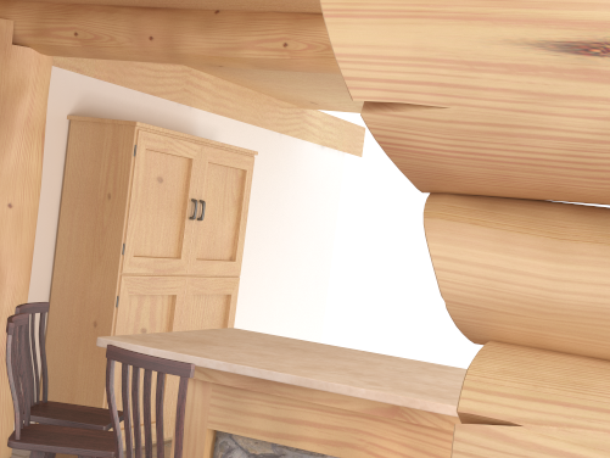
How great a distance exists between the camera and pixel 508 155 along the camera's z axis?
2273 mm

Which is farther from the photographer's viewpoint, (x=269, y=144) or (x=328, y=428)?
(x=269, y=144)

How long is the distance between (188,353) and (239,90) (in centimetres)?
601

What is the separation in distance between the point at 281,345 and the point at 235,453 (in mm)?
761

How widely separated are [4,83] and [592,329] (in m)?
5.60

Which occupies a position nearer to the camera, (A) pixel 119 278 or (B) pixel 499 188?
(B) pixel 499 188

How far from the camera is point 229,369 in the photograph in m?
4.27

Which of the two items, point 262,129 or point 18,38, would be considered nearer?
point 18,38

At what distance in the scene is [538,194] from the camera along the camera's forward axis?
7.72 feet

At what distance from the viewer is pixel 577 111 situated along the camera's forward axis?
217cm

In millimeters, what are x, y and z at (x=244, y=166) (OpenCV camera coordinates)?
(-510, -523, 9119)

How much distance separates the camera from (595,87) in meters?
2.16

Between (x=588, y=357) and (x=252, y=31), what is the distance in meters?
4.37

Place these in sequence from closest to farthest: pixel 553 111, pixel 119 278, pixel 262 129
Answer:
pixel 553 111 → pixel 119 278 → pixel 262 129

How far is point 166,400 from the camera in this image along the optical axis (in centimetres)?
840

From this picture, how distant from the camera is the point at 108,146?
776 cm

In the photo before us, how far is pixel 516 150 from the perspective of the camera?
2258 millimetres

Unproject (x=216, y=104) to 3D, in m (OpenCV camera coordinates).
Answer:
(-0.80, -1.11, 9.76)

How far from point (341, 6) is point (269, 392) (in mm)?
2208

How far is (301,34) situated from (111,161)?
2128 mm

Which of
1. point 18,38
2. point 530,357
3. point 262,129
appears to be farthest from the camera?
point 262,129

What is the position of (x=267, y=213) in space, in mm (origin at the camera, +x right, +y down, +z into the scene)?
(-380, -150, 10922)

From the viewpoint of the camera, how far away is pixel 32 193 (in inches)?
289
